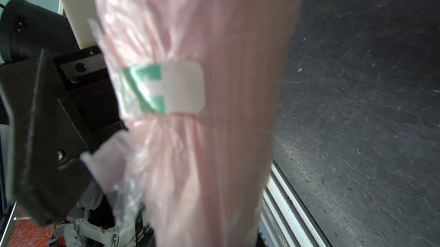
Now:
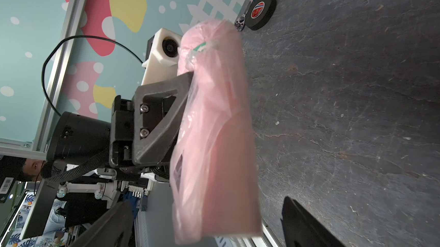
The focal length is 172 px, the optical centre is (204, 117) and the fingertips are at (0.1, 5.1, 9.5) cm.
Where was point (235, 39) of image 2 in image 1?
out of view
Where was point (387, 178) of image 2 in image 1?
[401, 127]
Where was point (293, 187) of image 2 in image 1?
[305, 131]
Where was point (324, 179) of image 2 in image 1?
[337, 125]
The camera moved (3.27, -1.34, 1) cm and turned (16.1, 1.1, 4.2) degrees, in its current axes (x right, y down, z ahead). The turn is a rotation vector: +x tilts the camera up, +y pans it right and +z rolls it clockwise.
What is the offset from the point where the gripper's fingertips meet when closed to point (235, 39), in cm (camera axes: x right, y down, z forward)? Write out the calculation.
Same point in image 1: out of view, so can't triangulate
Estimated depth ≈ 10.9 cm
Right of the camera ≈ 2.0 cm
Down from the camera ≈ -4.6 cm
Offset = (right, down, depth) - fingertips = (2.0, -4.6, 10.9) - (0.1, 5.1, 9.5) = (1.9, -9.7, 1.4) cm
Would the fingertips close on that exact spot? no
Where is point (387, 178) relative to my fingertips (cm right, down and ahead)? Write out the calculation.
Same point in image 1: (401, 127)
Lens distortion: small
Corrected for the turn = (401, 127) rotated by (-16.1, -1.1, -4.2) degrees = (404, 162)
Shift in x = 404 - 387 = 17 px
Pixels from centre = 404 - 204 = 200 px
Depth = (focal length · move right - pixels from centre · move ahead) / shift = (172 · 3.27 - 200 · 1) / 17 = (562.44 - 200) / 17 = 362.44 / 17 = 21.3 cm
Right of the camera ≈ 22.8 cm
Down from the camera ≈ 7.1 cm
Offset = (right, down, depth) - fingertips = (22.8, 7.1, 21.3) - (0.1, 5.1, 9.5) = (22.7, 2.0, 11.8) cm
Would the fingertips close on that exact spot? no
